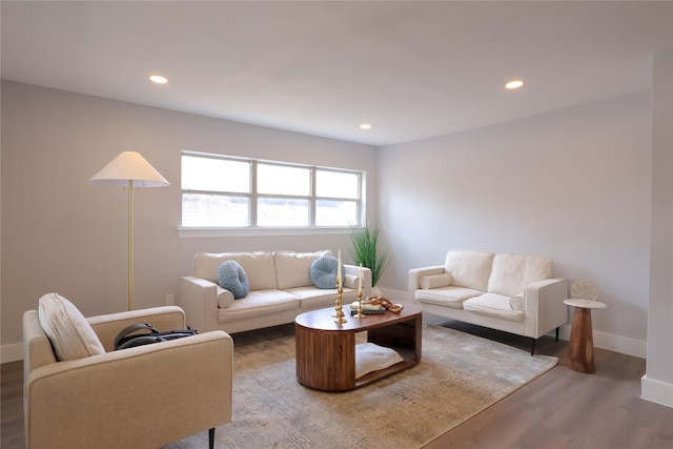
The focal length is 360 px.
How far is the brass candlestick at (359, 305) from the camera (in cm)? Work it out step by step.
Edge pixels: (361, 291), (356, 318)
True size ≈ 23.1 cm
Apparent size = √((361 - 356)² + (318 - 291)²) = 27 px
Distance from the camera = focal length · true size / apparent size = 360 · 23.1 / 27 = 308.0 cm
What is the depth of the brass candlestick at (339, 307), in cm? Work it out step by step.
Edge pixels: (337, 285), (342, 324)
True size ≈ 31.9 cm
Apparent size = √((342 - 337)² + (324 - 285)²) = 39 px
Distance from the camera = focal length · true size / apparent size = 360 · 31.9 / 39 = 294.5 cm
